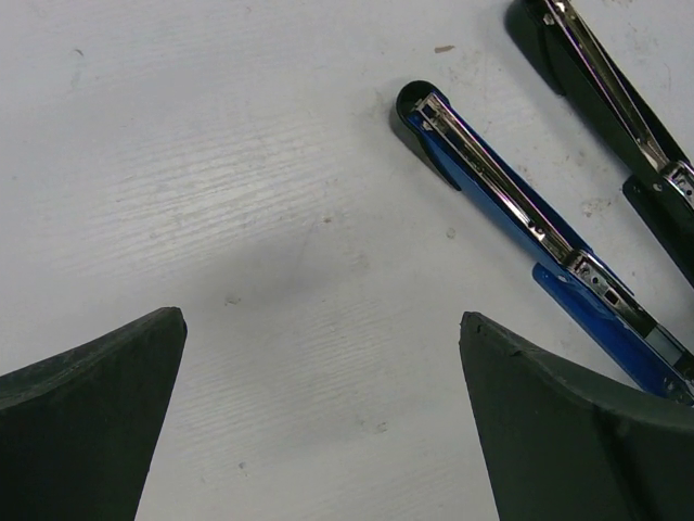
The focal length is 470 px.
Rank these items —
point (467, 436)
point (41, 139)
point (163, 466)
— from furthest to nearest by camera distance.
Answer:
point (467, 436) → point (163, 466) → point (41, 139)

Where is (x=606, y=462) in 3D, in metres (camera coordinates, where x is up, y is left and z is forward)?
(-0.030, -0.038, 0.069)

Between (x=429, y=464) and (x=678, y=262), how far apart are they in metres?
0.216

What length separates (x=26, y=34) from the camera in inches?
9.40

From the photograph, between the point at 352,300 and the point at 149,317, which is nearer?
the point at 149,317

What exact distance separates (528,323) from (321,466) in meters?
0.159

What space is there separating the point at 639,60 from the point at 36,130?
1.200 feet

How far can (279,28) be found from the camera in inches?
10.37

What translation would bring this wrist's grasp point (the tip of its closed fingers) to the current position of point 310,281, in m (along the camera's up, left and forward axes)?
(0.006, 0.013, 0.127)

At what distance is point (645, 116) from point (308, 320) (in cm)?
23.4

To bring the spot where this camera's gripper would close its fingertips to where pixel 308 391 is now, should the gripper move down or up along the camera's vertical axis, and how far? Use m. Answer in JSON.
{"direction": "down", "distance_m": 0.059}

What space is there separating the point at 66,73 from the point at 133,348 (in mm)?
204

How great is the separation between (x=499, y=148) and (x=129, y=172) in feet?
0.715

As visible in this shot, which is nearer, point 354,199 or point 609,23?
point 354,199

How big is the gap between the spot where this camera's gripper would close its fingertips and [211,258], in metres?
0.135

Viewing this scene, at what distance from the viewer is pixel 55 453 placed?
0.265 feet

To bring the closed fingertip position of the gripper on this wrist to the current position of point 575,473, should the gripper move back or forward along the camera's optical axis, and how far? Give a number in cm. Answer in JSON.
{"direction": "back", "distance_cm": 7.2}

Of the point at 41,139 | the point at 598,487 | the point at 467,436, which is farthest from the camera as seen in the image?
the point at 467,436

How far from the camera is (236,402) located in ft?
0.891

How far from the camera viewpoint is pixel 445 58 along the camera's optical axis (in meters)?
0.283

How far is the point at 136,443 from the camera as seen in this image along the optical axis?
4.44 inches

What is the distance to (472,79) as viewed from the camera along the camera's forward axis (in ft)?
0.942

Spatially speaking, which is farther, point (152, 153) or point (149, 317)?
point (152, 153)

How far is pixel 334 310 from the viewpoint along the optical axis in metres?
0.279

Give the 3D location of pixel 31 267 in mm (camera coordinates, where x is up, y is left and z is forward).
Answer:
(-4, 169, 246)

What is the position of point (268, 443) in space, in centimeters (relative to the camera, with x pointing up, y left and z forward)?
(-10.9, 4.7, 27.7)

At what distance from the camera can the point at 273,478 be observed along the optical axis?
27.9 cm
